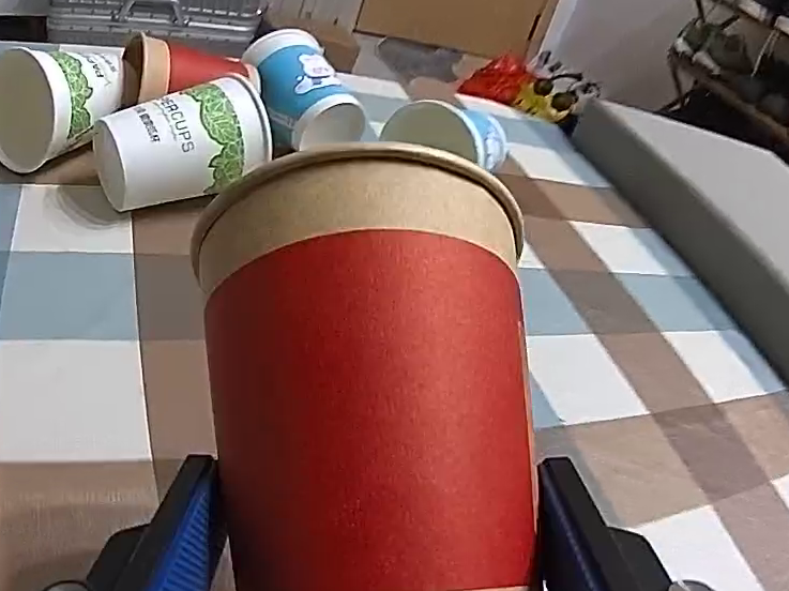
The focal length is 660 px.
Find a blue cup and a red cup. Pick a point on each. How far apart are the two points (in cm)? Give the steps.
Blue cup: at (309, 105), depth ≈ 40.6 cm
Red cup: at (357, 274), depth ≈ 10.6 cm
Gap across the image ≈ 13.1 cm
Depth gap = 40.6 − 10.6 = 30.0 cm
Distance = √(gap across the image² + depth gap²) = √(13.1² + 30.0²) = 32.7 cm
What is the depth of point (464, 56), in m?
2.315
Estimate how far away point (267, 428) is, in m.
0.102
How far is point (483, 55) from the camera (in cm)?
234.7
